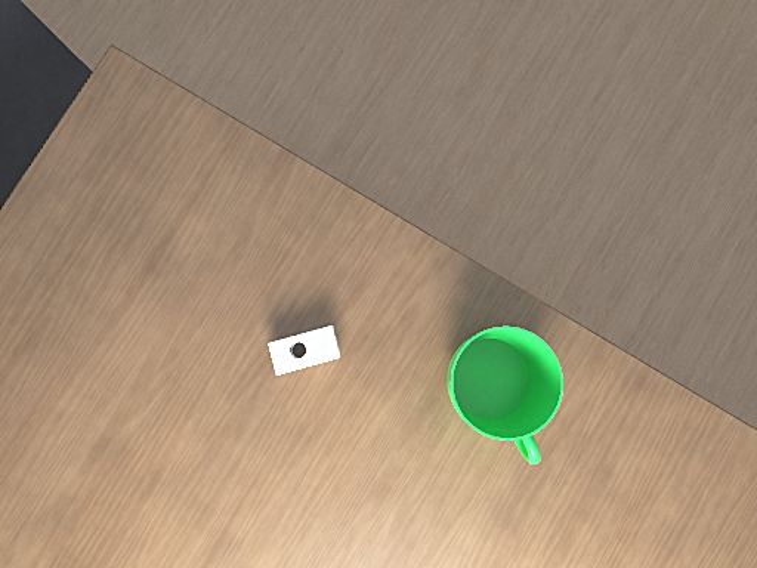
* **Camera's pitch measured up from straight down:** 6°
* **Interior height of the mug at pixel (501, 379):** 8 cm
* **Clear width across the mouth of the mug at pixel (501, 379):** 9 cm
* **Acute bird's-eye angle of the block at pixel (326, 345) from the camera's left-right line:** 16°
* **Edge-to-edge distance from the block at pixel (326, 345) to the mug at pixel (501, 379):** 10 cm
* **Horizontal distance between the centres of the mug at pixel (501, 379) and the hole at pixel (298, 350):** 18 cm
